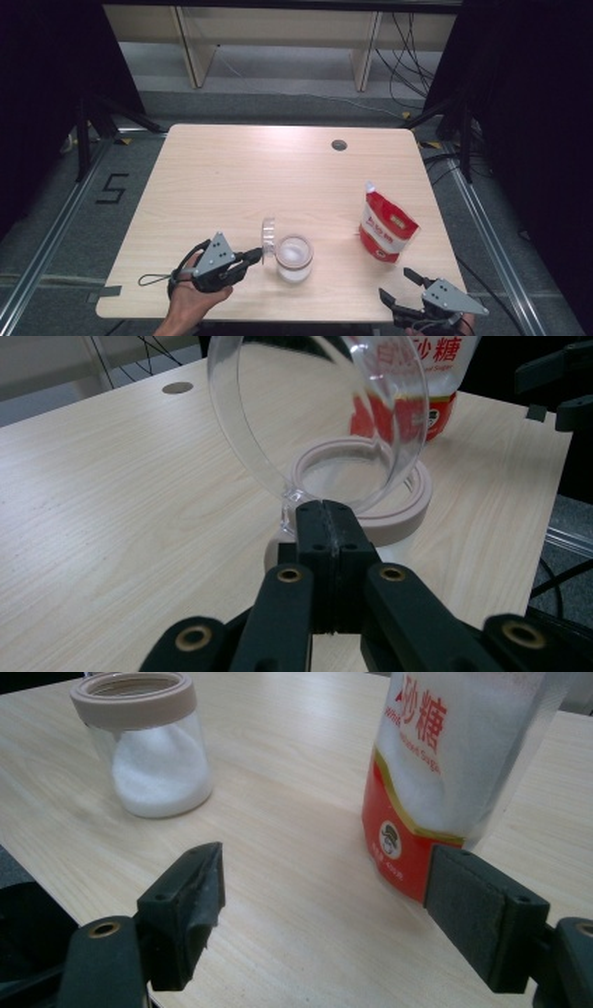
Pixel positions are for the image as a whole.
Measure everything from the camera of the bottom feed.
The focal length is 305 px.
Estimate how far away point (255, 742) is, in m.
0.349
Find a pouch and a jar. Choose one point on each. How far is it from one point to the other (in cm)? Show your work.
Pouch: at (448, 762), depth ~ 12.7 cm
Jar: at (148, 749), depth ~ 21.0 cm
Gap across the image ~ 16.9 cm
Depth gap = 21.0 - 12.7 = 8.3 cm
Distance = sqrt(gap across the image**2 + depth gap**2) = sqrt(16.9**2 + 8.3**2) = 18.8 cm
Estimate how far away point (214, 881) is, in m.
0.089
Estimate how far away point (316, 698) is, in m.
0.447
